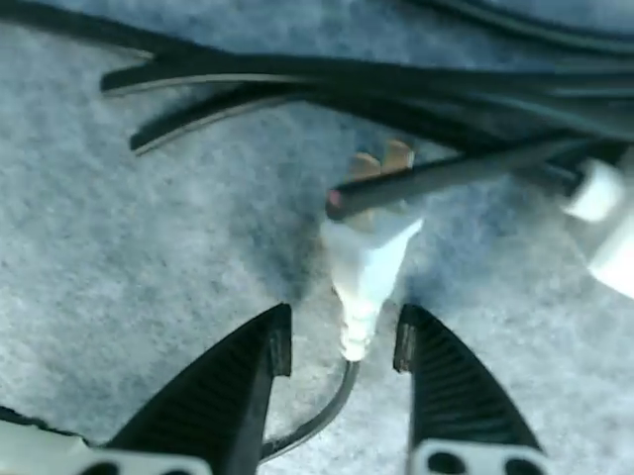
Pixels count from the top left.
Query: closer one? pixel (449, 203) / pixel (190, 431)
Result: pixel (190, 431)
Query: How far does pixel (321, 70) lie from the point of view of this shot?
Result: 3.6 in
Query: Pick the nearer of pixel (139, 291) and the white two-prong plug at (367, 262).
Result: the white two-prong plug at (367, 262)
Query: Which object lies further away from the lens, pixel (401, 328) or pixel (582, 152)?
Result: pixel (401, 328)
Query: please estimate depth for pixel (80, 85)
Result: 3.9 in
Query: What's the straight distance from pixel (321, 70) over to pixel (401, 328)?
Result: 2.7 in
